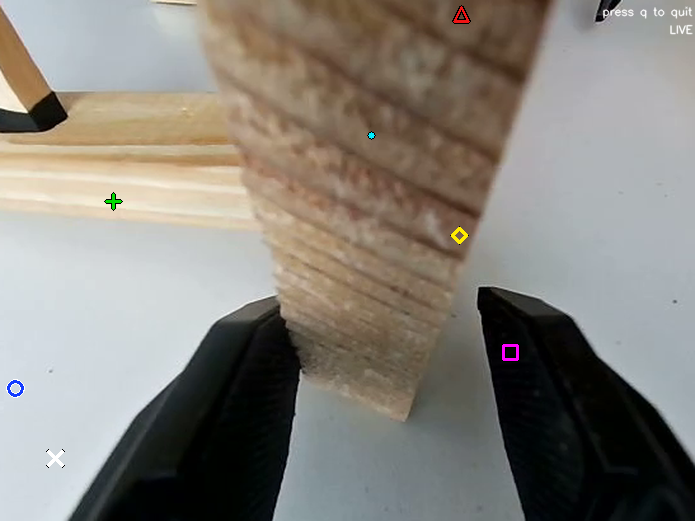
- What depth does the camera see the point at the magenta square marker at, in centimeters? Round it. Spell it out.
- Seven centimetres.
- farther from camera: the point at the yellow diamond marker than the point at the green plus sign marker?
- No.
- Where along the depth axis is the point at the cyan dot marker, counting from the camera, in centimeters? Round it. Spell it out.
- Five centimetres.
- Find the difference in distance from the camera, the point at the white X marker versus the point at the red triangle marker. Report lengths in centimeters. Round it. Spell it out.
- Six centimetres.
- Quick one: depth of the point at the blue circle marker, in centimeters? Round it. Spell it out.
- Eleven centimetres.
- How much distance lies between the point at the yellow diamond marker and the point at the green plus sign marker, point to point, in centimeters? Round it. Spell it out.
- Thirteen centimetres.
